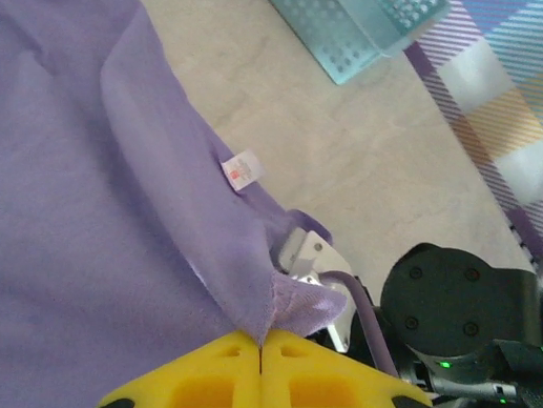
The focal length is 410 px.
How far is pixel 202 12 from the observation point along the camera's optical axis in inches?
18.21

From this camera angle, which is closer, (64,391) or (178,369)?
(178,369)

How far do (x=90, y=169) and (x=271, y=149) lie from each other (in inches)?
8.05

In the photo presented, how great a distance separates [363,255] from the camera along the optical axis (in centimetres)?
46.8

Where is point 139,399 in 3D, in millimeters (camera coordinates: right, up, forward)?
(-21, -30, 64)

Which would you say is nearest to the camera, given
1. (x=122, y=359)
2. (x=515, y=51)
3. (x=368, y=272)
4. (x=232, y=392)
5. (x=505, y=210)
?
(x=232, y=392)

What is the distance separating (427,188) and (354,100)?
0.154m

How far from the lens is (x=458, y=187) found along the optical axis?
0.593m

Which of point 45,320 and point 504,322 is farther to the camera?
point 45,320

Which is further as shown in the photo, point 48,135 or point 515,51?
point 515,51

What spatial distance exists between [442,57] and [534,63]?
0.435 ft

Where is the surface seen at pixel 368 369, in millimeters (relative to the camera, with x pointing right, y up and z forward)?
(17, -29, 73)

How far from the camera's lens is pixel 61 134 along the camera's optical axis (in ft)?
0.976

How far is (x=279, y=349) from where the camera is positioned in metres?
0.081

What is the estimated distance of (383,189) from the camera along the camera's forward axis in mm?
516

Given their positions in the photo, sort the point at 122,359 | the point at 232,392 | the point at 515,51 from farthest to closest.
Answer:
the point at 515,51 → the point at 122,359 → the point at 232,392

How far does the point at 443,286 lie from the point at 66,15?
0.353 m

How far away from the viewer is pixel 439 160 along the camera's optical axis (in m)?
0.591

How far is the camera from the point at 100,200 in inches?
11.56

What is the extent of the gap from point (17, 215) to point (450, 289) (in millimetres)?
268

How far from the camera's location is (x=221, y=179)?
364mm

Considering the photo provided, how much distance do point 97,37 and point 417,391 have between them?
366 mm

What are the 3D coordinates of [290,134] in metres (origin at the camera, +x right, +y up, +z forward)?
(0.021, 0.080, 0.470)
